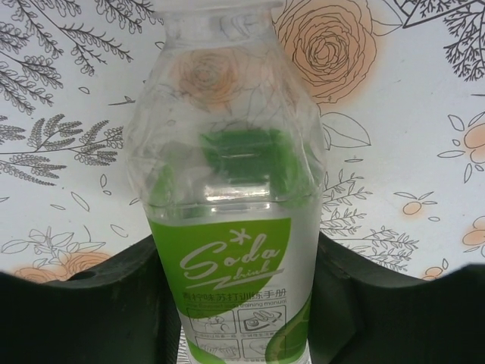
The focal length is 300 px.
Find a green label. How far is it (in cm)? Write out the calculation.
Position in the image: (217, 265)
Edges: (164, 269), (281, 267)
Size in pixels = √((281 - 164)² + (269 - 267)²) = 117 px
Physical size ≈ 3.5 cm
Distance from the camera = focal length × physical size / size in pixels = 300 × 3.5 / 117 = 9.0 cm
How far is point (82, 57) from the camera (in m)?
0.11
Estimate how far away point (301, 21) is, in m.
0.10
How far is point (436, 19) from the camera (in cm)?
10.2
